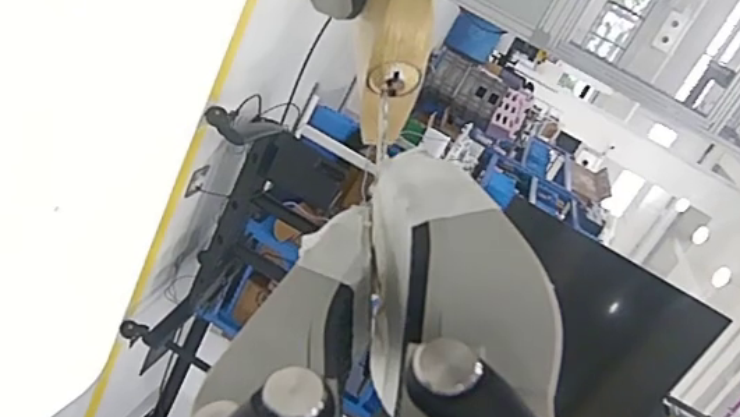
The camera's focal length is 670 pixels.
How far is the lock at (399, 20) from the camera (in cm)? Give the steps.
True size ≈ 1.5 cm
Opposite edges: (358, 20), (434, 20)
Size in the image = 434 - 358 = 76 px
Depth = focal length · true size / size in the image = 670 · 1.5 / 76 = 13.2 cm
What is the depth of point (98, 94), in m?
0.414
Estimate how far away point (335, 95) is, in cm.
353.0
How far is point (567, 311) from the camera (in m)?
2.116
